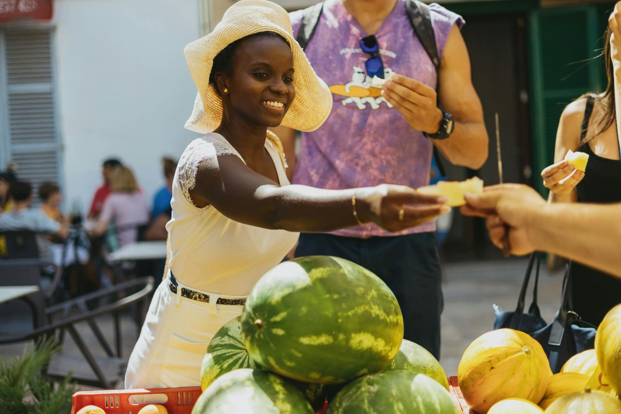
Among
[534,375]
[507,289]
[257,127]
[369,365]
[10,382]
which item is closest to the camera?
[369,365]

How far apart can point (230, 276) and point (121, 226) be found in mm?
6850

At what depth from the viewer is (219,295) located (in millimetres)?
1791

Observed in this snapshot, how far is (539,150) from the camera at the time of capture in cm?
920

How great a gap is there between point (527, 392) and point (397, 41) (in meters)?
1.39

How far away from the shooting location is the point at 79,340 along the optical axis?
3683 millimetres

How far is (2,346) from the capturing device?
252 inches

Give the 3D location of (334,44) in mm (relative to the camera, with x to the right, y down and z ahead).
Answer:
(90, -603, 2467)

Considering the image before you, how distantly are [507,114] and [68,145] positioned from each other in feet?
21.5

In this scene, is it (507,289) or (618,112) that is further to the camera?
(507,289)

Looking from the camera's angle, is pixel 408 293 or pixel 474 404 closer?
pixel 474 404

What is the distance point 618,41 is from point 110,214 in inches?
284

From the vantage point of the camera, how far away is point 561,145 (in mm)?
2421

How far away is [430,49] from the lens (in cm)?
240

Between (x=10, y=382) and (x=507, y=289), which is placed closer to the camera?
(x=10, y=382)

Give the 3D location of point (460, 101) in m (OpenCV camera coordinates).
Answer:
(0.54, -0.38, 2.40)

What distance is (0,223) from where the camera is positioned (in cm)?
698

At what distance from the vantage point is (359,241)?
2.42 meters

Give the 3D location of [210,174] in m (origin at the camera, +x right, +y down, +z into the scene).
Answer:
(-0.22, -0.07, 1.48)

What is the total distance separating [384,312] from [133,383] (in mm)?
923

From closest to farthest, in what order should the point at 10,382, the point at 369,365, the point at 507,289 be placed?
the point at 369,365, the point at 10,382, the point at 507,289

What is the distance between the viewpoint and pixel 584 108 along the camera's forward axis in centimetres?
241

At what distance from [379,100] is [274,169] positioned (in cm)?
60
